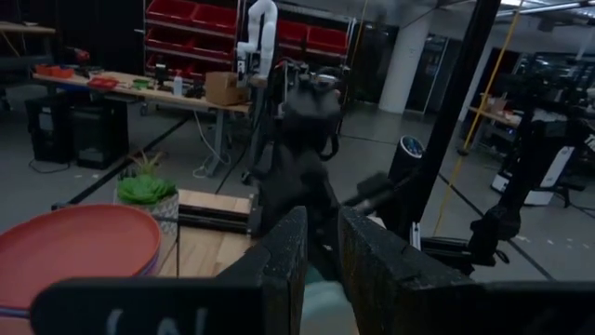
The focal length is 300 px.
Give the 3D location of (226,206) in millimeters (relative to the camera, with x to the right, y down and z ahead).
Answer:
(-216, 105, 889)

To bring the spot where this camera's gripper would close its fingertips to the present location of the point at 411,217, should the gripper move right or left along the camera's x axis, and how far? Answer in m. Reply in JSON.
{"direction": "right", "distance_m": 0.282}

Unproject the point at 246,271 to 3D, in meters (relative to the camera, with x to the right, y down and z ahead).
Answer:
(-0.011, 0.021, 0.063)

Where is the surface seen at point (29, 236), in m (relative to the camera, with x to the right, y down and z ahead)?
(-0.357, 0.087, 0.393)

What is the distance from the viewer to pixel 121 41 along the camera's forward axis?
370.1cm

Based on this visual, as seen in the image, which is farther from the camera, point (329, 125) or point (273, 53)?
point (273, 53)

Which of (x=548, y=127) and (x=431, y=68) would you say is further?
(x=431, y=68)

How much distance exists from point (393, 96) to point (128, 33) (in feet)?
13.50

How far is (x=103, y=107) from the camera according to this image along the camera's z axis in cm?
258.9

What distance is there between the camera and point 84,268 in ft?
1.24

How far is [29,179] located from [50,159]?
35.8 cm

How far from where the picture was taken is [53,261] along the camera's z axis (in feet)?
1.23

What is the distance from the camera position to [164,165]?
2881 millimetres

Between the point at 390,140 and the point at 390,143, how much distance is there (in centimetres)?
5.7

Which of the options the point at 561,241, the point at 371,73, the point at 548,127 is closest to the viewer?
the point at 548,127

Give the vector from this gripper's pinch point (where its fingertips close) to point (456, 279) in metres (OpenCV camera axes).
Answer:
(0.021, 0.002, -0.051)

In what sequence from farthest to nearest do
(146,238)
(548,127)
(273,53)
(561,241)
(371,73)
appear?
(371,73), (561,241), (273,53), (548,127), (146,238)

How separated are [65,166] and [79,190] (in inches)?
19.57

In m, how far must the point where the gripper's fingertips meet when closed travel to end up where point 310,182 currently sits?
0.21

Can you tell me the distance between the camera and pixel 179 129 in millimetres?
3822

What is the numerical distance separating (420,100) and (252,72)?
385.4 centimetres

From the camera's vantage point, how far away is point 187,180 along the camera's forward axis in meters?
2.68

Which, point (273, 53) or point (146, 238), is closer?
point (146, 238)

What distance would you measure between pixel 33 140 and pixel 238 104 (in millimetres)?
1791

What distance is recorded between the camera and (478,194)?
362.7 centimetres

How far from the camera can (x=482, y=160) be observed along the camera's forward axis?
4966 mm

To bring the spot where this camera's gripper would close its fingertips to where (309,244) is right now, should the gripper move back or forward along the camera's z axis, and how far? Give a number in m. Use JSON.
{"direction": "forward", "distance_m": 0.209}
